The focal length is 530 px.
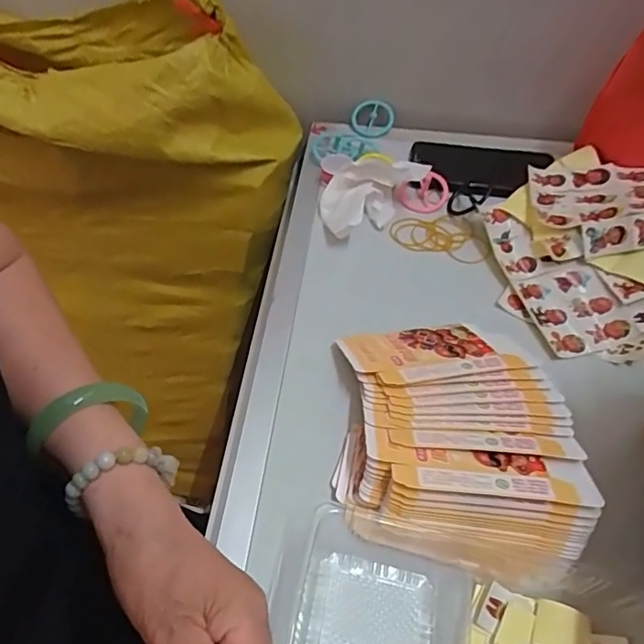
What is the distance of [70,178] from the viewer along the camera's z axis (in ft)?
2.064

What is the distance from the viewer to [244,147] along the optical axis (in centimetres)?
60.6

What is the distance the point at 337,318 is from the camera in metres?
0.626

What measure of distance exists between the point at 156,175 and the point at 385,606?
0.513m

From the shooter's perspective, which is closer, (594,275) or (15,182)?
(594,275)

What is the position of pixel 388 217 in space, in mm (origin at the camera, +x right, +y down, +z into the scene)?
(66, -108, 597)

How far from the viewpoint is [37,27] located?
1.966 ft

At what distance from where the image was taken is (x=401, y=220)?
599mm

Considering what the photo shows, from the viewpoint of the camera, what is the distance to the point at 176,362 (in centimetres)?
80.8

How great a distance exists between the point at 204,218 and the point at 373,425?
384 millimetres

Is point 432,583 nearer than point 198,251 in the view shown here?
Yes

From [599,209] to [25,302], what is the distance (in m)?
0.513

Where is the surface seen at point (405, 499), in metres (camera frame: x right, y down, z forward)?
(0.054, 0.118, 0.349)

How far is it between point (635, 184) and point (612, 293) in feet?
0.406

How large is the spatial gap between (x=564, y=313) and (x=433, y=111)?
0.302 metres

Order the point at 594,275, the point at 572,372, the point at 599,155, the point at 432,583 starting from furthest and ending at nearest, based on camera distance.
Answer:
1. the point at 599,155
2. the point at 594,275
3. the point at 572,372
4. the point at 432,583

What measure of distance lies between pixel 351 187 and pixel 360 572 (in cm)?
39.6

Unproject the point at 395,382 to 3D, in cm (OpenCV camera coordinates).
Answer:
(5.5, 4.9, 41.9)

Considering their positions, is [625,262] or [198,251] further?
[198,251]

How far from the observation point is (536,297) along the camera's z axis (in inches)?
20.87

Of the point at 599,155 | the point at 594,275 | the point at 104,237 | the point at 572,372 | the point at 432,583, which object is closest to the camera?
the point at 432,583

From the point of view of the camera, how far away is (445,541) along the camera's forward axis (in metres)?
0.354

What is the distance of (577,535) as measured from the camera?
0.355 m
